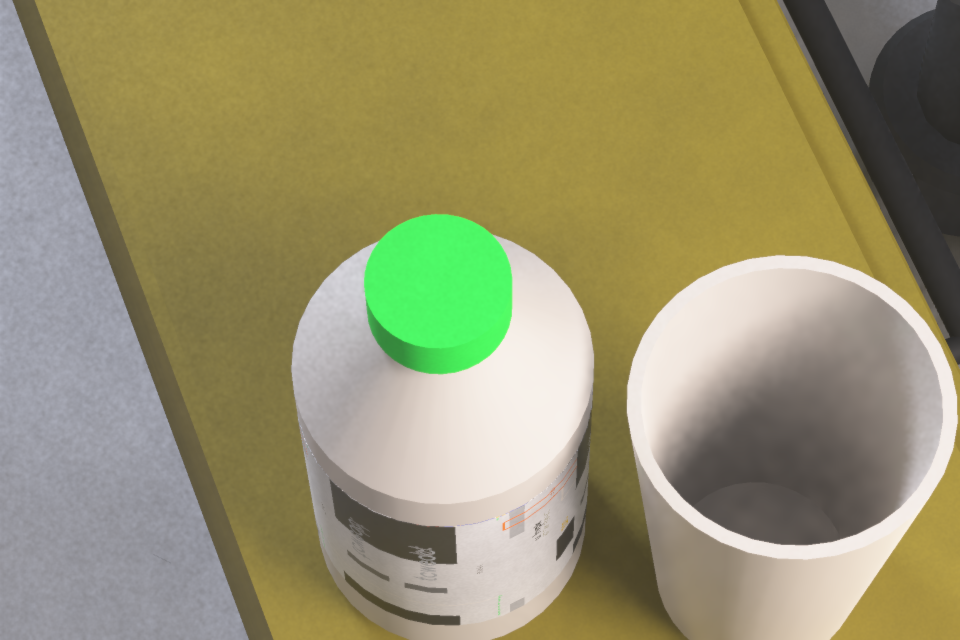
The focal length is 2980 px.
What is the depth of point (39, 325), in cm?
92.6
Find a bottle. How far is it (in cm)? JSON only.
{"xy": [446, 429], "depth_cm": 61.6}
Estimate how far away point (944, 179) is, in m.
0.906
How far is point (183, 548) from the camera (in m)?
0.895
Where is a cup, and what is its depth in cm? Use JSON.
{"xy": [783, 443], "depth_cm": 70.4}
